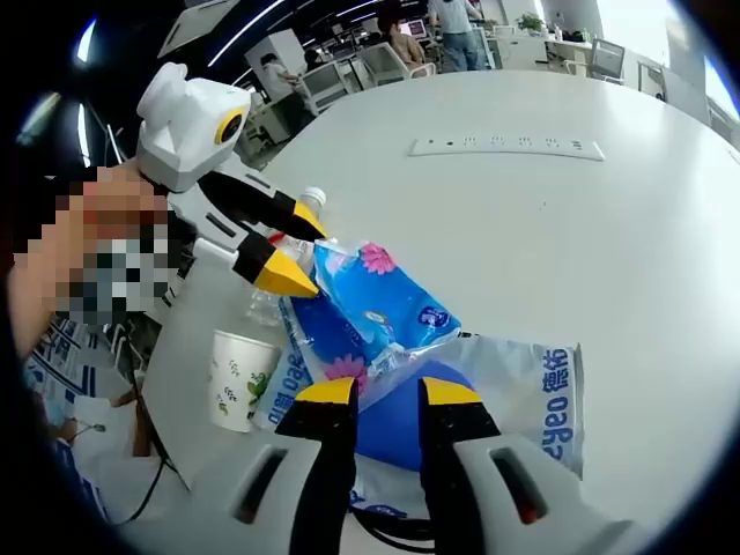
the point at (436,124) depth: 368 mm
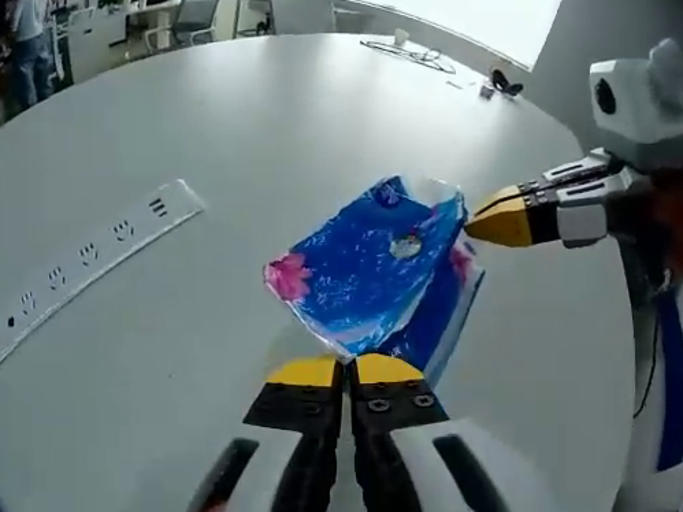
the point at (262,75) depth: 470 mm
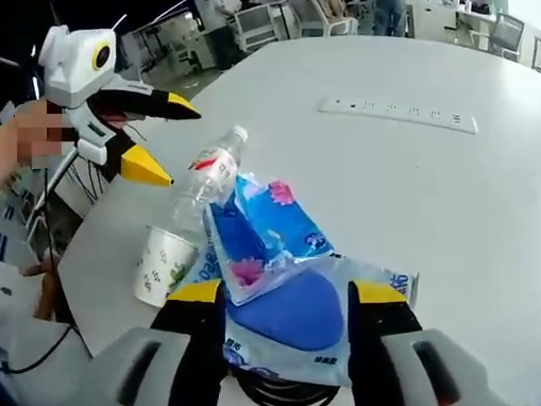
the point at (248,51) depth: 2280 mm
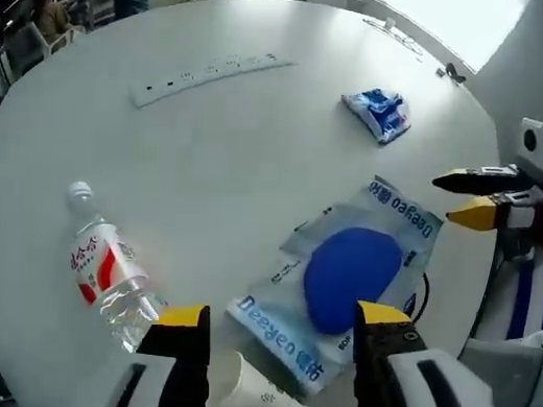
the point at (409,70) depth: 565 mm
